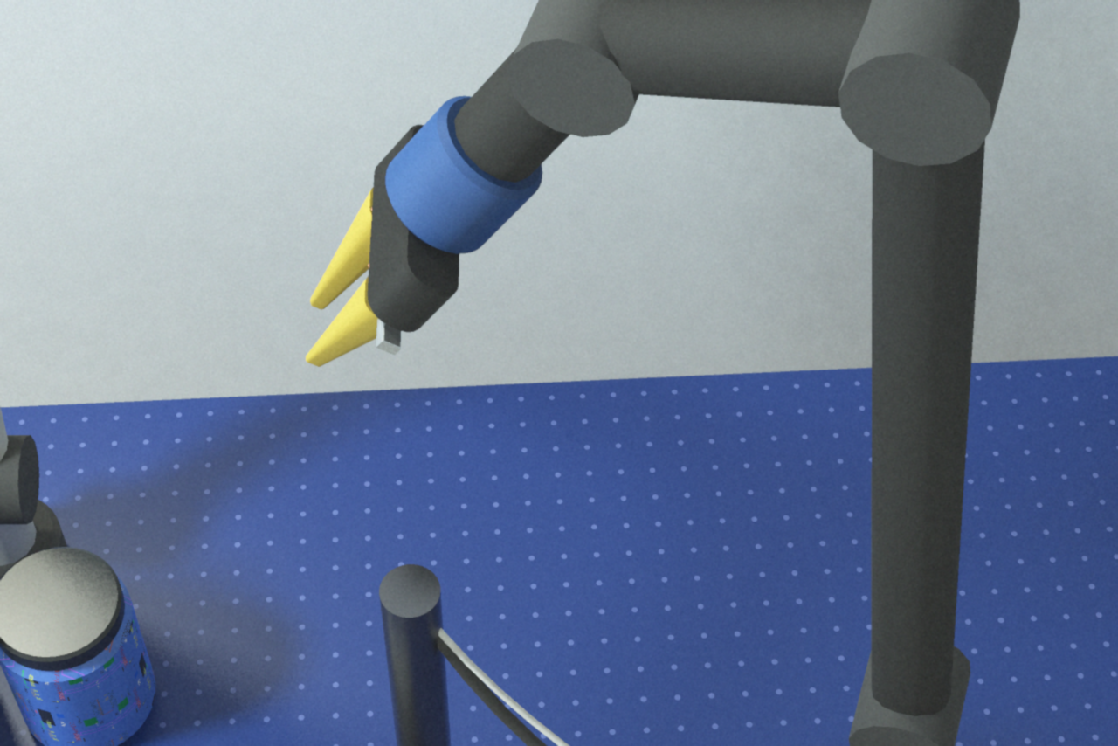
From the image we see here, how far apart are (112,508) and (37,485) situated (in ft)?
0.305

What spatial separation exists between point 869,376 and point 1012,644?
0.218 metres

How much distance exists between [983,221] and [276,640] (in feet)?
2.597

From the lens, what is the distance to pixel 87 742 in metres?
1.215

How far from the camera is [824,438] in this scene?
4.517 ft

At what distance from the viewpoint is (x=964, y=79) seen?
682mm

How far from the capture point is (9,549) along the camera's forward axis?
49.57 inches

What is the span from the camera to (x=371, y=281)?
0.893m

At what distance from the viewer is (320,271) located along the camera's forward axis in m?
1.772

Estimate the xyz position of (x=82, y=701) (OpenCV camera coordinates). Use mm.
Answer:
(-272, 187, 1177)

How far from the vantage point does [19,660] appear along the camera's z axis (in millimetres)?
1148

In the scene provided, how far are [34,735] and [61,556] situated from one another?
12.8 cm

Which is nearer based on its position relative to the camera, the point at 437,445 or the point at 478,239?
the point at 478,239

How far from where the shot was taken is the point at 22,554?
127.2 centimetres

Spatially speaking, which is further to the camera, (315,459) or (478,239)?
(315,459)

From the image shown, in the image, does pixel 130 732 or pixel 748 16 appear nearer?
pixel 748 16

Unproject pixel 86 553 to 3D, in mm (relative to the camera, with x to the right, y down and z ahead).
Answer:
(-270, 103, 1180)
